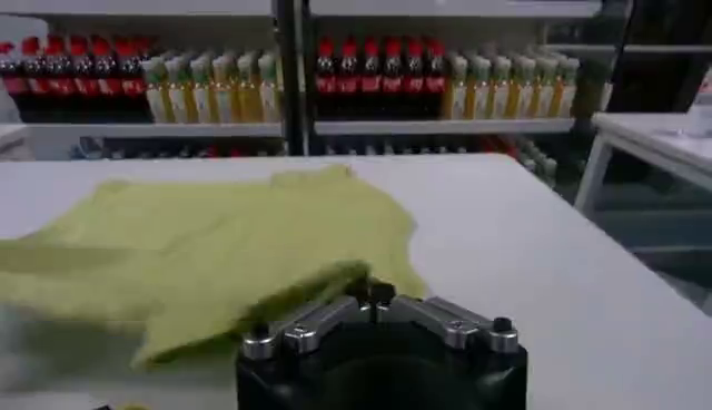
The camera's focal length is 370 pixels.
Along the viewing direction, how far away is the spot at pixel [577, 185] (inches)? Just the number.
50.6
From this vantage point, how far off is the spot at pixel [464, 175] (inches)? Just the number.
27.5
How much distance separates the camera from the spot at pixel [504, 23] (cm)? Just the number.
142.1
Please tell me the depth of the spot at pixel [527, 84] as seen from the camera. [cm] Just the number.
120.0
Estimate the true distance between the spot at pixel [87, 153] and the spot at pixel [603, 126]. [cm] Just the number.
175.2
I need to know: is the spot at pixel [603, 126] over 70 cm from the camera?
yep
